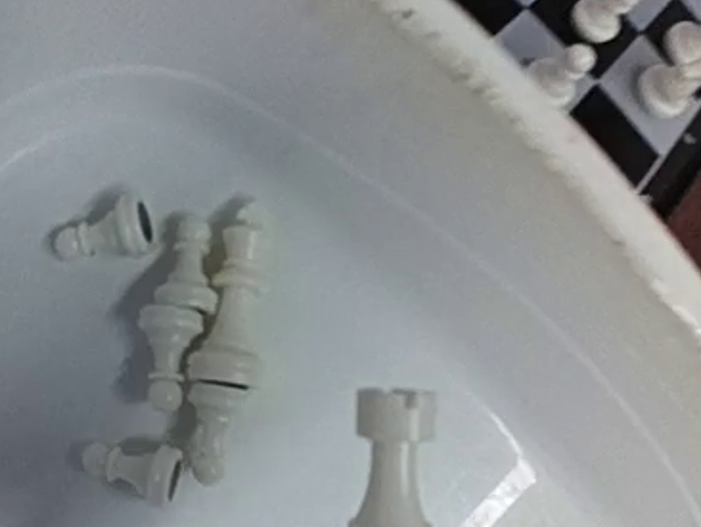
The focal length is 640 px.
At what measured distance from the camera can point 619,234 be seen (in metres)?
0.104

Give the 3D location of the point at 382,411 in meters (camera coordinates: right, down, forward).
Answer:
(0.004, 0.018, 0.079)

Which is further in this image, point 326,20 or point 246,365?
point 246,365

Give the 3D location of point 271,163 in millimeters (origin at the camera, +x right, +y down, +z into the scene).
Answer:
(-20, -26, 164)

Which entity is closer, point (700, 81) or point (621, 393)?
point (621, 393)

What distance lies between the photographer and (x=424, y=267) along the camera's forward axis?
16.2 centimetres

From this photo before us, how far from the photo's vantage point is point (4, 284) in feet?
0.490

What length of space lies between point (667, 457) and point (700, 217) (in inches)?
4.14

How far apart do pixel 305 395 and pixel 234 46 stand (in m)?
0.087

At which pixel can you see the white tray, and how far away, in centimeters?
(688,355), 11.1 centimeters

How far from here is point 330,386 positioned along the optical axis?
0.164 meters

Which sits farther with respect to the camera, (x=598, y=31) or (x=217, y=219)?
(x=598, y=31)

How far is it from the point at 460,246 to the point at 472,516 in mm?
79

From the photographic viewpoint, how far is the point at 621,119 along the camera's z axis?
186 mm

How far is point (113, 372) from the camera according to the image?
6.01 inches

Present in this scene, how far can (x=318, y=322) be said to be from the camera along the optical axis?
16.6 centimetres

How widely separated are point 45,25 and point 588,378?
149 millimetres

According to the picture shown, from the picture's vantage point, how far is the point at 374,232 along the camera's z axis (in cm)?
16.3
